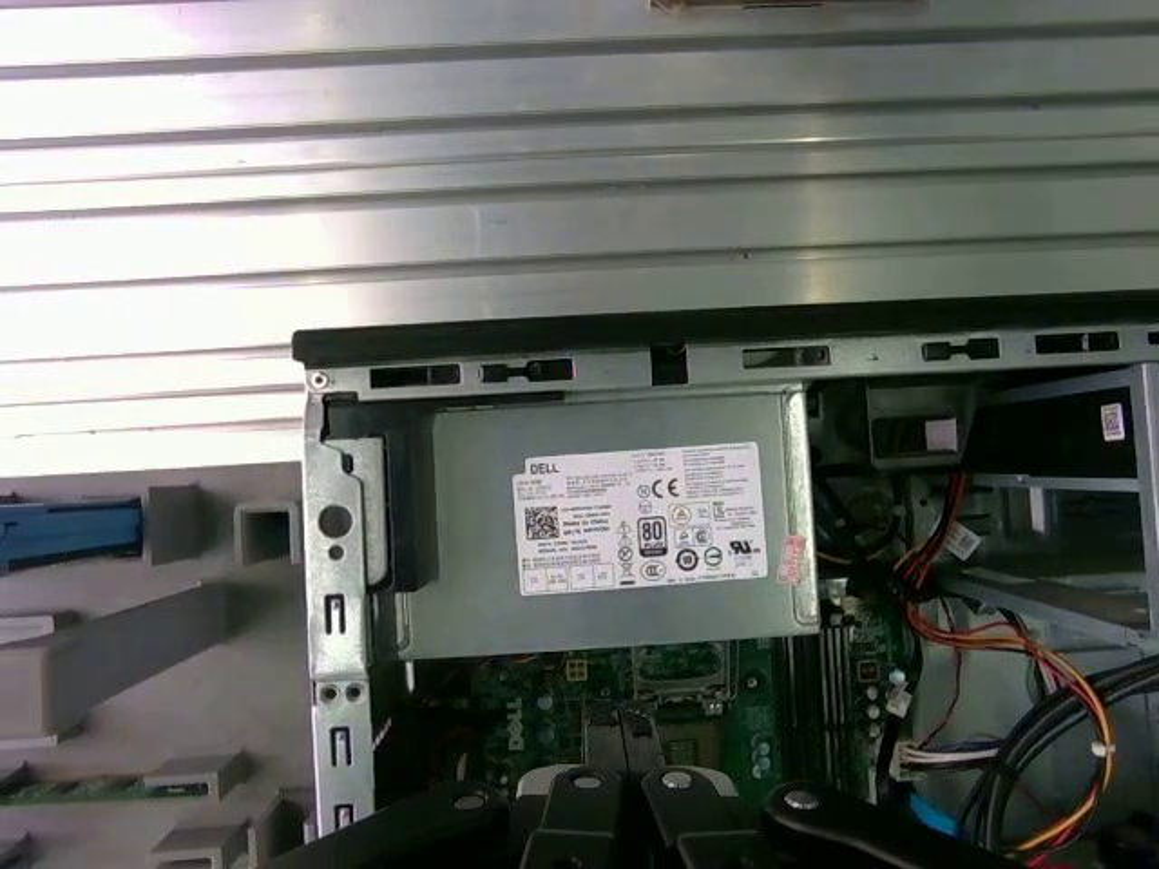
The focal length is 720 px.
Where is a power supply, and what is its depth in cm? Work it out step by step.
Pixel: (616, 525)
Edges: (436, 531), (809, 507)
Span in pixels = sqrt((809 - 436)**2 + (531 - 507)**2) = 374 px
Real span ~ 11.6 cm
Distance from the camera = focal length * real span / span in pixels = 720 * 11.6 / 374 = 22.3 cm
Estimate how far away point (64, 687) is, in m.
0.23
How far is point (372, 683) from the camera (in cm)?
20.8
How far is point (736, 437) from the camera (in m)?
0.22
